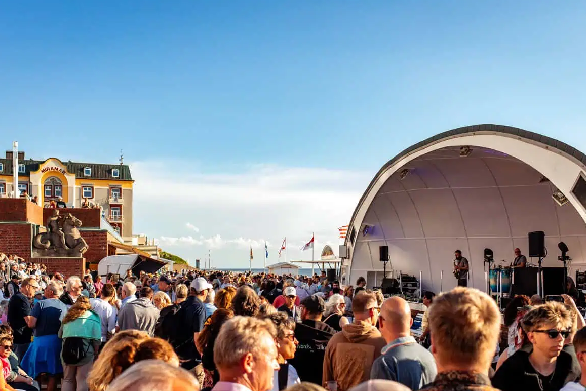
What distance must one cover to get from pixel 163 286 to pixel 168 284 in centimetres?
187

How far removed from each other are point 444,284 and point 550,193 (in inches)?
244

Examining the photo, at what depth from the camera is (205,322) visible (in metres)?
6.81

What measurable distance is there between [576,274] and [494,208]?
3.81 meters

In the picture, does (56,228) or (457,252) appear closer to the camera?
(457,252)

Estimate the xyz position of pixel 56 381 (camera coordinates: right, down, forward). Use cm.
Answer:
(-326, 256, 833)

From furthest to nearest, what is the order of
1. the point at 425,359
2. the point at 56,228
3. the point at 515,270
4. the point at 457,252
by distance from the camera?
1. the point at 56,228
2. the point at 457,252
3. the point at 515,270
4. the point at 425,359

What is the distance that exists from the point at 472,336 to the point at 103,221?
128 ft

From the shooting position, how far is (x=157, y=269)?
41.7 m

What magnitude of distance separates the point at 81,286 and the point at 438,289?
18.4 m

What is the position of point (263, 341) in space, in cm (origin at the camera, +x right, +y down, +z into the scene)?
(-16, 78, 322)

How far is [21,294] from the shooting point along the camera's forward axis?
9.37m

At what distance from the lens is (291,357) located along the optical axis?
193 inches

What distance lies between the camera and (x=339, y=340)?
5076 millimetres

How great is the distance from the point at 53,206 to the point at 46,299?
3127 centimetres

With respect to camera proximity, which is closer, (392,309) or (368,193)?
(392,309)

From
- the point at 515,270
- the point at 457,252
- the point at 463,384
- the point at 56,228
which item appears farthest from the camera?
the point at 56,228

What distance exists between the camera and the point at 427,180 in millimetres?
23108

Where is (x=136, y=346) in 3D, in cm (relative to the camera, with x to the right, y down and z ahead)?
(-88, 85, 341)

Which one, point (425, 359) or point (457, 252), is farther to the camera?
point (457, 252)

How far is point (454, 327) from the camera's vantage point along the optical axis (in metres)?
2.56

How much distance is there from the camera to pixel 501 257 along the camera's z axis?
2266 cm

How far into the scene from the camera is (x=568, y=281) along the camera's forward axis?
1790 cm
